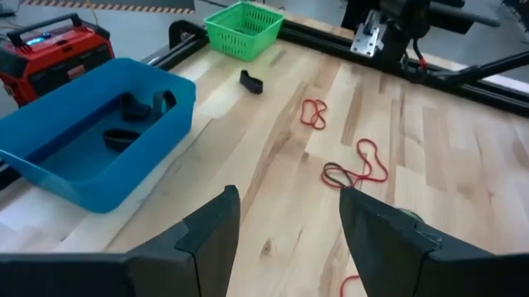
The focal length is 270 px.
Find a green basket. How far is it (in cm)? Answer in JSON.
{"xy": [237, 41], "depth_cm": 49.9}
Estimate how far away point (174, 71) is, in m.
0.470
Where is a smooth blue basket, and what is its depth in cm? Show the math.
Position in the image: (54, 148)
Edges: (61, 86), (150, 171)
Span in the image = √((150 − 61)² + (171 − 86)²) = 123 px
Actual span ≈ 13.8 cm
Distance = focal length × actual span ÷ span in the image = 270 × 13.8 ÷ 123 = 30.3 cm
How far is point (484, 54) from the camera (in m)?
2.862
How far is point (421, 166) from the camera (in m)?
0.394
